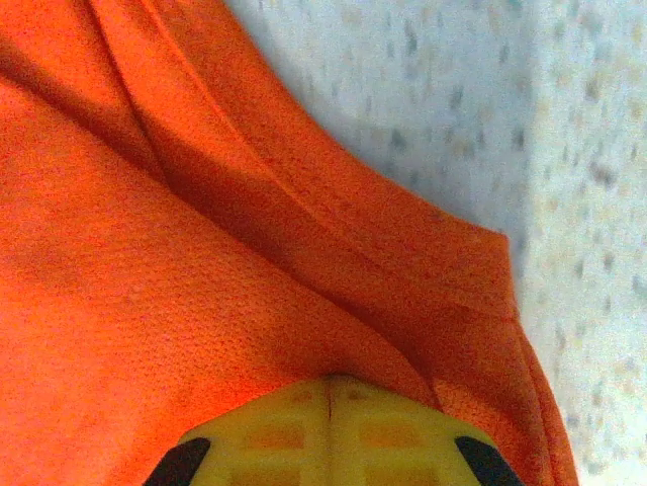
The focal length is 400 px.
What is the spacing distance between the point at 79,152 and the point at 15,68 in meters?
0.026

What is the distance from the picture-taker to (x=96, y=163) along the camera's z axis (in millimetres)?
86

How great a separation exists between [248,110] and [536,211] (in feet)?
0.207

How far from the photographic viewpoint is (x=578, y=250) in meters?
0.081

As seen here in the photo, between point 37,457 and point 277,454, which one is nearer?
point 277,454

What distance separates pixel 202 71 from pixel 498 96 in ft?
0.198

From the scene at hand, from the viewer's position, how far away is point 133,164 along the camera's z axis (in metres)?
0.088

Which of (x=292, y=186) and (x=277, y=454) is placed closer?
(x=277, y=454)

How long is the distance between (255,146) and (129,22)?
38 millimetres

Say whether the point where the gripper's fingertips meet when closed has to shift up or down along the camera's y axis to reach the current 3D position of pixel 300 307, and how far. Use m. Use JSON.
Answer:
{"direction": "up", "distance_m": 0.022}

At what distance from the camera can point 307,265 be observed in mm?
86

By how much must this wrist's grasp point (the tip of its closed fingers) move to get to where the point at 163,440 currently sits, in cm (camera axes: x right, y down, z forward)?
(-4.0, 1.1, 0.0)

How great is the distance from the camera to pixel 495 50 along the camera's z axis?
75 millimetres

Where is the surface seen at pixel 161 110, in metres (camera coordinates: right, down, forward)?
(-0.036, -0.030, 0.086)

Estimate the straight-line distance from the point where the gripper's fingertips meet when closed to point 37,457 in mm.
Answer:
77

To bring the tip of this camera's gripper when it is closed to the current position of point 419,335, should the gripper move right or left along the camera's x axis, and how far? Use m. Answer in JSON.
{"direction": "right", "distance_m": 0.019}

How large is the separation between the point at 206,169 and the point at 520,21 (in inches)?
2.71

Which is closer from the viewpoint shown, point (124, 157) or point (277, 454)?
point (277, 454)

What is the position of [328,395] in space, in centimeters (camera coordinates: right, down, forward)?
(0.1, 2.9, 7.8)

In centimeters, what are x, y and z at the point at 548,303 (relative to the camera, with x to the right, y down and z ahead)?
(4.8, 1.2, 8.4)

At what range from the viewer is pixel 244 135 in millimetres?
83

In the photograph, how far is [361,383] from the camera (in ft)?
0.273

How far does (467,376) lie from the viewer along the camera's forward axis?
0.272 ft

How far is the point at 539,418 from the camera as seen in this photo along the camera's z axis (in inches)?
3.22

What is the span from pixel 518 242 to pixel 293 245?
0.047m
